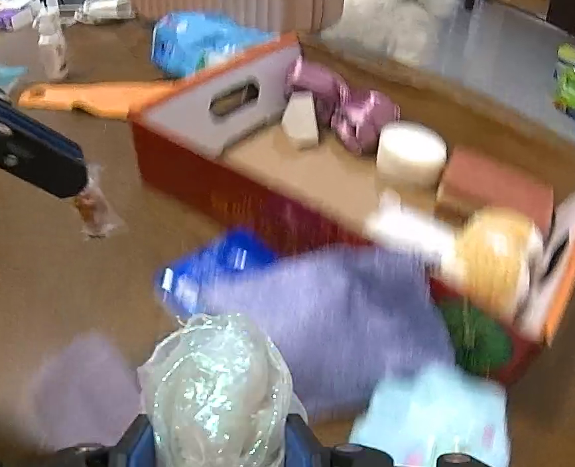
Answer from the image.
(1) What distance is the blue plush at (437, 422) from the camera at?
Solution: About 22.8 centimetres
(2) Can you tell if the purple cloth pouch at (324, 323) is more than 40 centimetres away from the camera?
Solution: No
(3) Estimate the distance from the camera to the spot at (282, 22).
Solution: About 55.8 centimetres
(4) Please tell me the depth of the spot at (146, 46) as seen from the camera.
Solution: About 63.7 centimetres
(5) Give the depth of the spot at (548, 17) relative to the camera.
Solution: About 364.1 centimetres
(6) If I'm looking through this camera, how far away is the spot at (288, 429)?
Solution: About 12.3 centimetres
(7) distance the purple cloth pouch at (324, 323) and the blue plush at (437, 422)
Solution: About 8.1 centimetres
